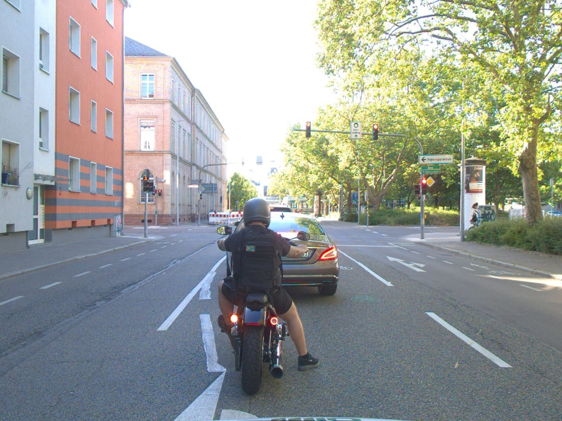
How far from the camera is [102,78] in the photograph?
27.6 metres

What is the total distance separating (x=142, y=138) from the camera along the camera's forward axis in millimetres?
48706

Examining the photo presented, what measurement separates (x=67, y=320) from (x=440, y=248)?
60.8 ft

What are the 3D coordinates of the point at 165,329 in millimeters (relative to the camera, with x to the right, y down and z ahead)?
(-1484, 1464, 7309)

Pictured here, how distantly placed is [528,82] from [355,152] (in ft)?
124

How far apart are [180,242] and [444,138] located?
31761mm

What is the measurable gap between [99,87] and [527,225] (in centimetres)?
1983

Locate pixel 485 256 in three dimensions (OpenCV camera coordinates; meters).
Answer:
(6.87, 1.47, 19.03)

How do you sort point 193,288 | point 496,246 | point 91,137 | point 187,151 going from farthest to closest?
1. point 187,151
2. point 91,137
3. point 496,246
4. point 193,288

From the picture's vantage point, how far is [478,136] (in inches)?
2066

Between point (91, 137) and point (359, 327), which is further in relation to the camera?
point (91, 137)

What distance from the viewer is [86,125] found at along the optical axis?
25360 millimetres

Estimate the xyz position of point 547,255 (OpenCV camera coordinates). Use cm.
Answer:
(864, 138, 1829)

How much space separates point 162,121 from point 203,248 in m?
27.9

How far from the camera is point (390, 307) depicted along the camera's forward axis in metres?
8.96

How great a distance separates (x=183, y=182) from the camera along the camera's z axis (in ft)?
181

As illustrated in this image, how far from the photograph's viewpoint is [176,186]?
51.3 metres

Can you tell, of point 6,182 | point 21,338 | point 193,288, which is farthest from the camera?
point 6,182

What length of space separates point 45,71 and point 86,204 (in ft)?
20.3

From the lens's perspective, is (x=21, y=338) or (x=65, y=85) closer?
(x=21, y=338)

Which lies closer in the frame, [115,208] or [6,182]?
[6,182]

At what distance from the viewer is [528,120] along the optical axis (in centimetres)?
1997

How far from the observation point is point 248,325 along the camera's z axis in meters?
4.44
